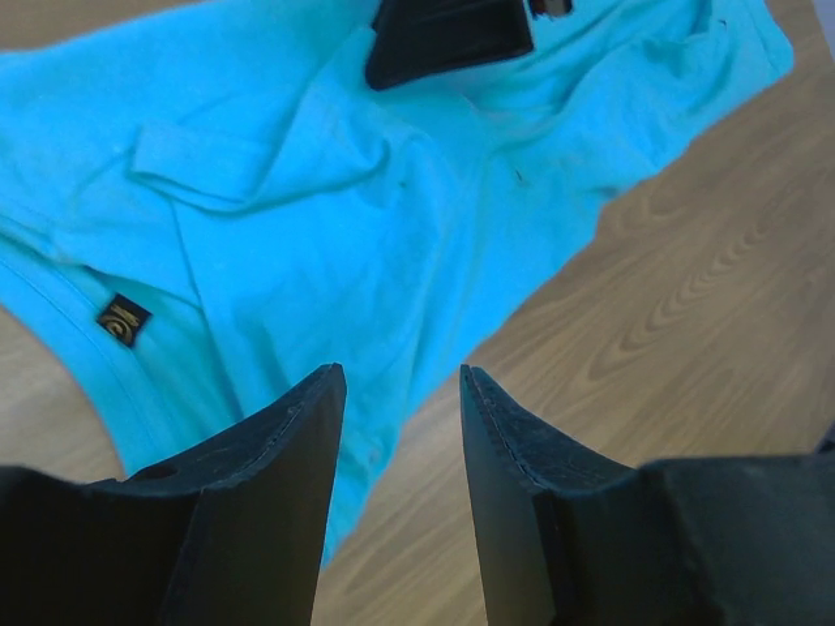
Query: Would the left arm have the shorter reach to the cloth at column 206, row 166, if arms stood at the photo's left and right edges?
Result: Yes
Query: Would a gripper entering from the left border of the photo reach the cloth at column 206, row 166 sooner than one entering from the right border?
Result: Yes
